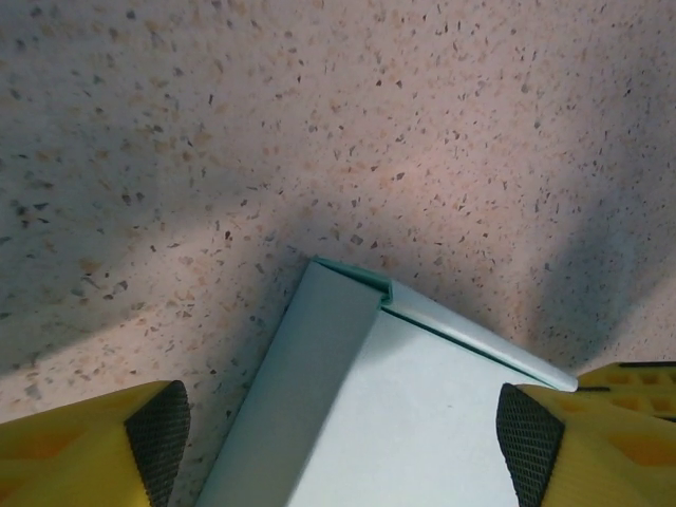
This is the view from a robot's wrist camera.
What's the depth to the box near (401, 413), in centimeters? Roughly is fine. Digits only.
11
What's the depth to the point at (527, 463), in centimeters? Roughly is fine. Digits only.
8
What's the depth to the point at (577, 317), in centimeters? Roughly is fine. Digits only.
22
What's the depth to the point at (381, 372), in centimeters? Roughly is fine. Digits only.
10
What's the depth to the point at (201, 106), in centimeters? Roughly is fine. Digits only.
11
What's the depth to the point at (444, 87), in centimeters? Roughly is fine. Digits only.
15
